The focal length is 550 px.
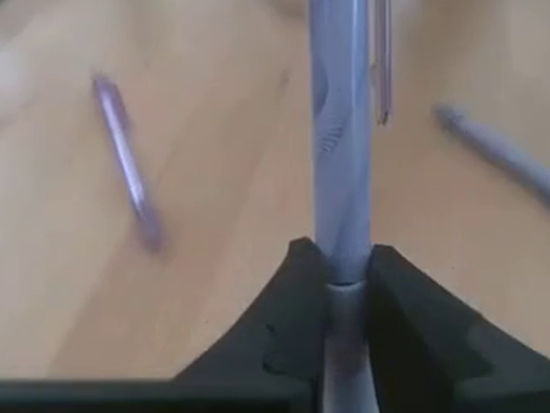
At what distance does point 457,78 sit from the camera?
1.154 feet

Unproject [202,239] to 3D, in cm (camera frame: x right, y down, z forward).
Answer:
(-3.3, 1.5, 25.1)

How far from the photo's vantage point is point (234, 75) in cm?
34.7

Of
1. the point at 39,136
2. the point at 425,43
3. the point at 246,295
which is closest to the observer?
the point at 246,295

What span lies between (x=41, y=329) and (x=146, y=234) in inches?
2.35

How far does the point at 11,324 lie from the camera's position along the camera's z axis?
0.712 feet

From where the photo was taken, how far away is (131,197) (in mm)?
265

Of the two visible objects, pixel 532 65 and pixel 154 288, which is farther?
pixel 532 65

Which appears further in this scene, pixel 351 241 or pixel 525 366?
pixel 351 241

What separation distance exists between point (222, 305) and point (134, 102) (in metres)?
0.153

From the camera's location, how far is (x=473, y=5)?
1.396ft

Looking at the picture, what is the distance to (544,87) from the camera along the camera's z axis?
348 millimetres

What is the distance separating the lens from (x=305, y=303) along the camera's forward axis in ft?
0.266

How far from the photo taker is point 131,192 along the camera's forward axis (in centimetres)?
26.7

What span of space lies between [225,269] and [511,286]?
124mm

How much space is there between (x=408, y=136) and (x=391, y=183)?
0.043m

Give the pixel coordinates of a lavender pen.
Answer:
[337, 92]

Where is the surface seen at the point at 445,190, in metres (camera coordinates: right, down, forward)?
(0.087, -0.008, 0.278)
